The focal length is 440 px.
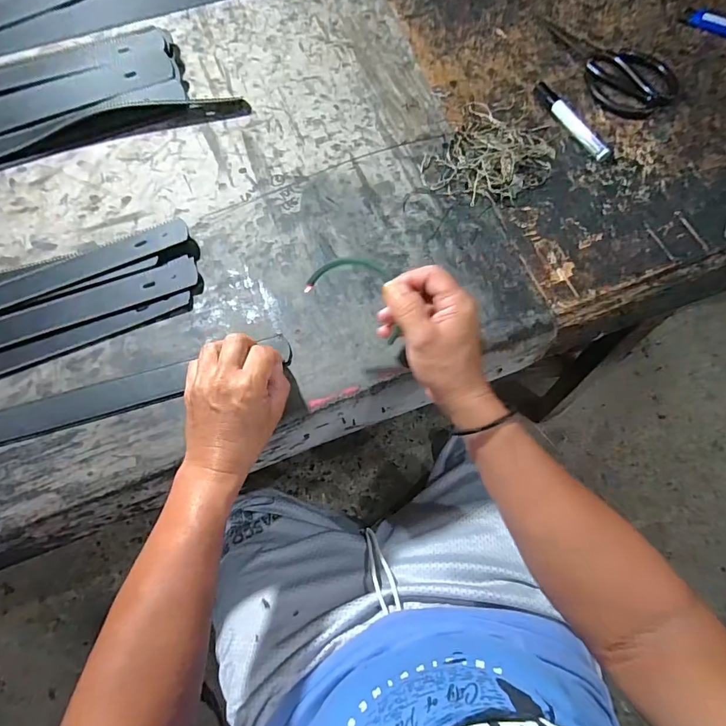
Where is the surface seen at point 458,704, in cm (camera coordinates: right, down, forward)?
(6.4, 22.9, 29.2)

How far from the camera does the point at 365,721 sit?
0.303 metres

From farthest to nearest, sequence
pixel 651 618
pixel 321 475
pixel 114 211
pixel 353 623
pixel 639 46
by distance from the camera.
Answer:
1. pixel 321 475
2. pixel 639 46
3. pixel 114 211
4. pixel 353 623
5. pixel 651 618

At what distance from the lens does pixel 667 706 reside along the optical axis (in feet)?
0.872

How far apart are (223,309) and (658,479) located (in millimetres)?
1190

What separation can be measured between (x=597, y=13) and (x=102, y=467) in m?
0.845

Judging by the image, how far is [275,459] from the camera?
46.2cm

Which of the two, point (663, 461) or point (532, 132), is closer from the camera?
point (532, 132)

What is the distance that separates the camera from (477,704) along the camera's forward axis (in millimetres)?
290

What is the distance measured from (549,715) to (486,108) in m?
0.627

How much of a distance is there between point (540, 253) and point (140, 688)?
51.4cm

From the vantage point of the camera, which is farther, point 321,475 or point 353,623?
point 321,475

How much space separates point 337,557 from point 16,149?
63.6cm

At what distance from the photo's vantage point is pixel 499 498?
14.13 inches

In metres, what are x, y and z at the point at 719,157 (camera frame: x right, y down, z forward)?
(0.421, -0.242, 0.521)

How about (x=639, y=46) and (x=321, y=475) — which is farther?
(x=321, y=475)

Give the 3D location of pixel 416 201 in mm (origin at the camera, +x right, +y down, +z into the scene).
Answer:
(62, -187, 513)

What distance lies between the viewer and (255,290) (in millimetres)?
480

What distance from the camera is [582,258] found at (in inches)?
18.90

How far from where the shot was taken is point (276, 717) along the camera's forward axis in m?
0.400

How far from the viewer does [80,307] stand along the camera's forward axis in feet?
1.538

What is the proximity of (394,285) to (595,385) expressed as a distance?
39.23 inches

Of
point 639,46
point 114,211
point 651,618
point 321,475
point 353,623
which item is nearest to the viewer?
point 651,618
